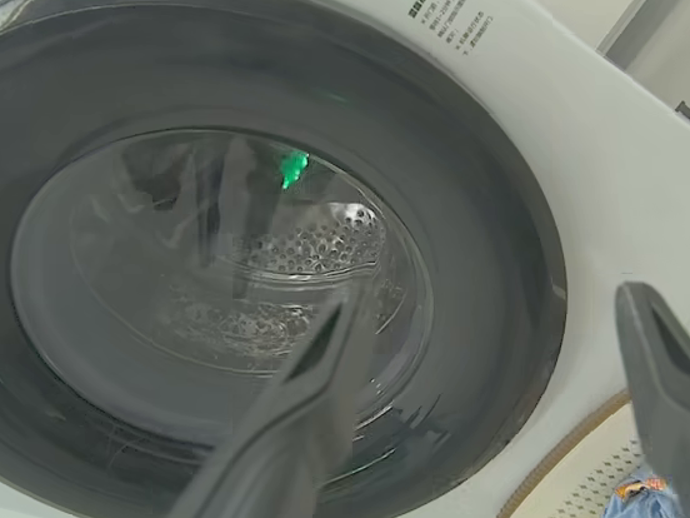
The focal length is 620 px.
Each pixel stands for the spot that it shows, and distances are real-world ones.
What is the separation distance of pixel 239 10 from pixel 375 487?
363mm

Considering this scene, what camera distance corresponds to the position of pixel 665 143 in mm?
374

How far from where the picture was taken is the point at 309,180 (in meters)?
0.44

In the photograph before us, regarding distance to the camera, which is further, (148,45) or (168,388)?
(168,388)

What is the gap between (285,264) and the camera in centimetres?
48.7

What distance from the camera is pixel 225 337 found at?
51.6 centimetres

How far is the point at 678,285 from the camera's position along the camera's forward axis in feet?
1.43

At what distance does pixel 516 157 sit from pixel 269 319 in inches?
9.97

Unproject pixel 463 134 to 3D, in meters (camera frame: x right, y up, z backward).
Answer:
(0.064, 0.069, -0.338)

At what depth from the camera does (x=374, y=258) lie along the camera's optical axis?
1.553 ft

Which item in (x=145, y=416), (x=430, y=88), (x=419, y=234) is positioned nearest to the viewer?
(x=430, y=88)

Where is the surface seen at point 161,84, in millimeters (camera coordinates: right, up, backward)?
(-96, 93, -351)

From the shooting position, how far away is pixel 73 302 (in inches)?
18.71

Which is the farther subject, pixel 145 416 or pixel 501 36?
pixel 145 416

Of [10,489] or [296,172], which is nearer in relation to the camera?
[296,172]

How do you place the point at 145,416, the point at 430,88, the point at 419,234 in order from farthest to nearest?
the point at 145,416, the point at 419,234, the point at 430,88

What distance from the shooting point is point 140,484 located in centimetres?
51.4

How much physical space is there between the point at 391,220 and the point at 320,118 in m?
0.09

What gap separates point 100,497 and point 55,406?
0.08 metres

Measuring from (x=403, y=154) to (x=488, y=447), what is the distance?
0.25 m

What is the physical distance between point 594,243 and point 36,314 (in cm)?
38.7

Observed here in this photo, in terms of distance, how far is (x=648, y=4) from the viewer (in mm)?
975

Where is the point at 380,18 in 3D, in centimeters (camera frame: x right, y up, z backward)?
(1.9, 13.2, -34.0)
